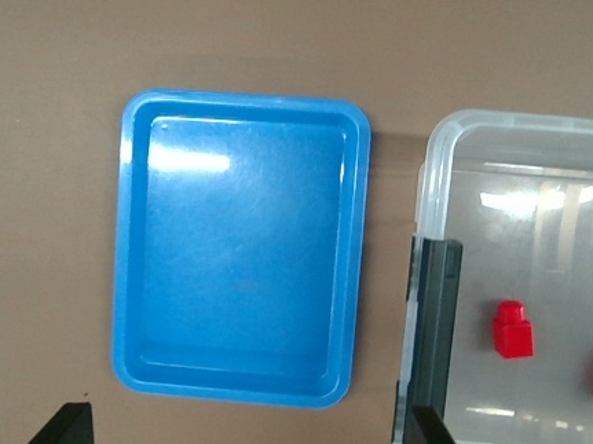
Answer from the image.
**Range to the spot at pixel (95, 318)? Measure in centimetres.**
approximately 60.8cm

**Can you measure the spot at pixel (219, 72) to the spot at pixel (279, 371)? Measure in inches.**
approximately 13.5in

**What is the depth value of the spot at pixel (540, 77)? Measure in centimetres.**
approximately 58.3cm

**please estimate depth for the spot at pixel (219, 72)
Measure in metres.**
approximately 0.588m

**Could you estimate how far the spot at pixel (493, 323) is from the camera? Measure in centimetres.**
approximately 59.4cm

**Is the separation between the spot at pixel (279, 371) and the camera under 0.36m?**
nope

